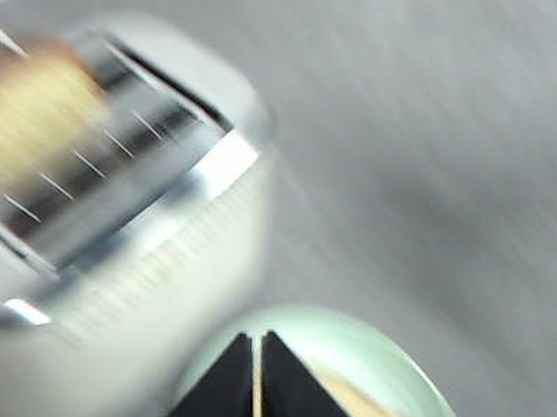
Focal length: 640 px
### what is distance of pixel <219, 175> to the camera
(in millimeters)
404mm

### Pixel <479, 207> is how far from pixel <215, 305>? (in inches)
11.5in

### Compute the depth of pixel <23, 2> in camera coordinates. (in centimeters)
77.2cm

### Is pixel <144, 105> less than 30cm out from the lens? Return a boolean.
False

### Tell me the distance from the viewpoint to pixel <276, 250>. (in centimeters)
59.0cm

